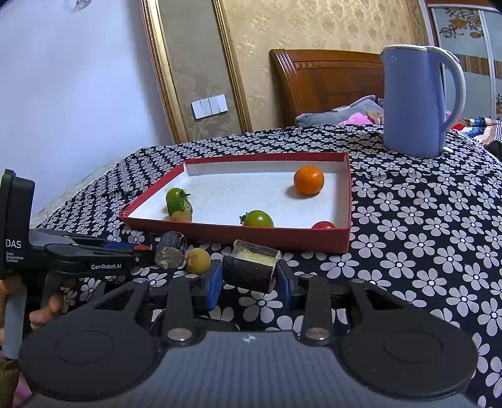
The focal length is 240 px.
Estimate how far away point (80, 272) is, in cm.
15.2
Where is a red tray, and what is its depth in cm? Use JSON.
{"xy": [227, 187], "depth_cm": 38.8}
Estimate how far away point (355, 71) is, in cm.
127.1
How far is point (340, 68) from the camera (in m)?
1.229
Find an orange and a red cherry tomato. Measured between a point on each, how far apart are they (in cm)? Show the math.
Orange: pixel (309, 179), depth ~ 30.3 cm
Red cherry tomato: pixel (317, 227), depth ~ 22.6 cm
Gap across the image ~ 5.9 cm
Depth gap = 30.3 - 22.6 = 7.7 cm
Total distance = sqrt(gap across the image**2 + depth gap**2) = sqrt(5.9**2 + 7.7**2) = 9.7 cm
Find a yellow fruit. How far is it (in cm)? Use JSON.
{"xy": [197, 258], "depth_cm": 23.2}
